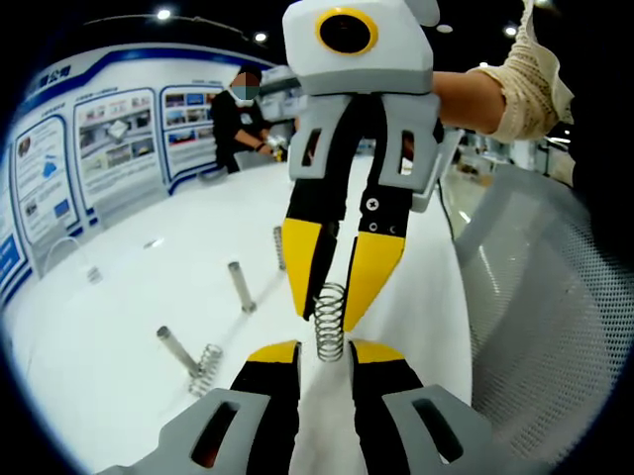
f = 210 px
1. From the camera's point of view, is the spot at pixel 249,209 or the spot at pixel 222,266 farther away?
spot at pixel 249,209
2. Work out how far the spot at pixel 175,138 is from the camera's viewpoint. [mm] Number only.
1643
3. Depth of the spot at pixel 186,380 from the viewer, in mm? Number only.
125
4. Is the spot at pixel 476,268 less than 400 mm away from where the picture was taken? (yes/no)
Yes
